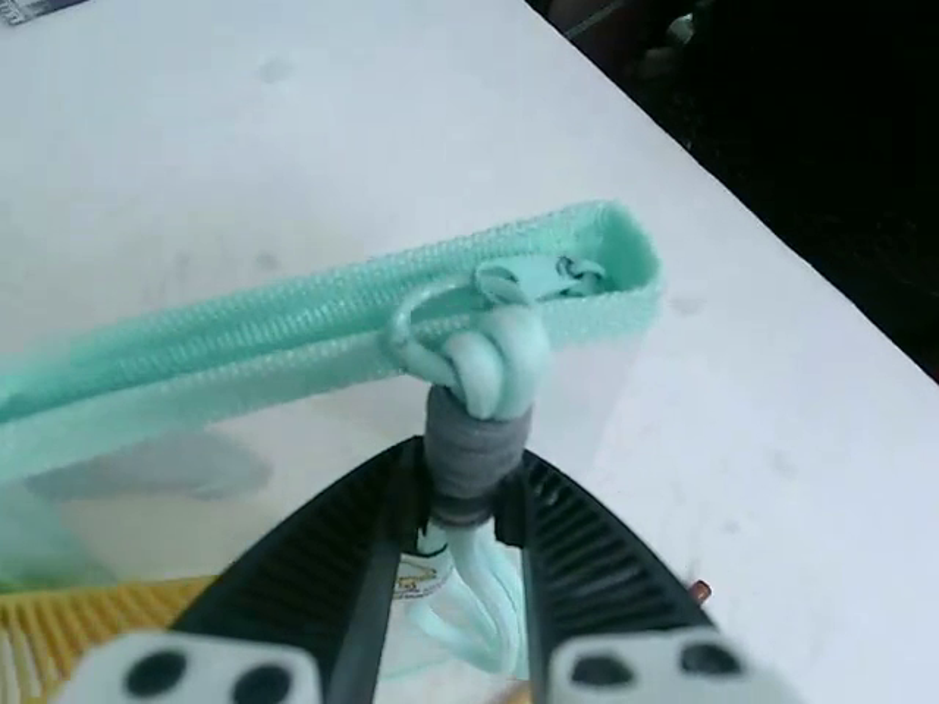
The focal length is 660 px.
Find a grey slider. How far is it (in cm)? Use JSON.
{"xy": [471, 453], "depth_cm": 11.6}
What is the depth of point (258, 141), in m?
0.36
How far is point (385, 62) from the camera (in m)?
0.41
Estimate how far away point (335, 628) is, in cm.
8.3
